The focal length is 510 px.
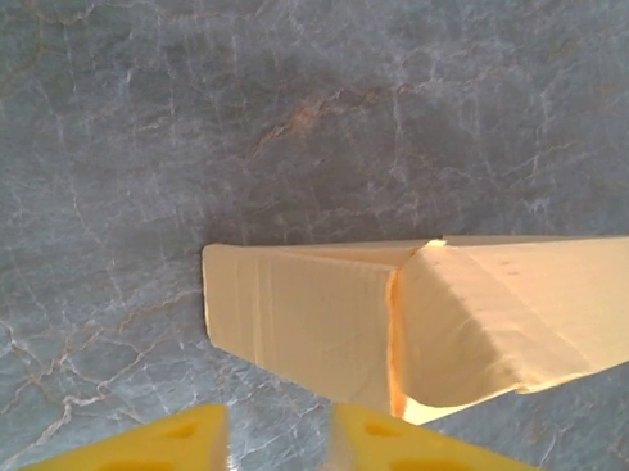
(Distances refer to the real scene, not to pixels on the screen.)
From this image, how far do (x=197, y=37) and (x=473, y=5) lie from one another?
18.6 centimetres

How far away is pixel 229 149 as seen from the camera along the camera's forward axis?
20.9cm

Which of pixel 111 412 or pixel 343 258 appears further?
pixel 111 412

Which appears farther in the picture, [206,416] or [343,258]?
[343,258]

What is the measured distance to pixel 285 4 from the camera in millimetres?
224

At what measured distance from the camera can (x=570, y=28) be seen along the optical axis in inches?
14.88

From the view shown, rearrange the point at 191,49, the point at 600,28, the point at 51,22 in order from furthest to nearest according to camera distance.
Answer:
the point at 600,28
the point at 191,49
the point at 51,22

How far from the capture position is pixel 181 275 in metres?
0.197

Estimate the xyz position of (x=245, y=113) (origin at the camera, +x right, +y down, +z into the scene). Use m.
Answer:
(-0.029, -0.052, 0.213)

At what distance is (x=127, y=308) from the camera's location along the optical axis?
0.605 ft

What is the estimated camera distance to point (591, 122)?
403mm

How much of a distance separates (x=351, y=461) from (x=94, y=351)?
134mm

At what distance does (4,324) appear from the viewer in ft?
0.520

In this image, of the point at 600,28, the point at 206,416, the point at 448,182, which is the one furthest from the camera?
the point at 600,28

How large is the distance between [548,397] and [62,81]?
0.374 metres

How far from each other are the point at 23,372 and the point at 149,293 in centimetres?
5.1

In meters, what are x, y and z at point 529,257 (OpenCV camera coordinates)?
(0.061, 0.006, 0.150)

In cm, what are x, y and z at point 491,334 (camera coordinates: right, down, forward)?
(3.8, 2.1, 11.1)

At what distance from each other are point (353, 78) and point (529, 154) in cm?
16.1

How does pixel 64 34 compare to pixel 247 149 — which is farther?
pixel 247 149

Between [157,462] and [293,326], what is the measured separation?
93mm

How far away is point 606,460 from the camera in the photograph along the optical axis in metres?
0.442

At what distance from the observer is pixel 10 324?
0.160 m
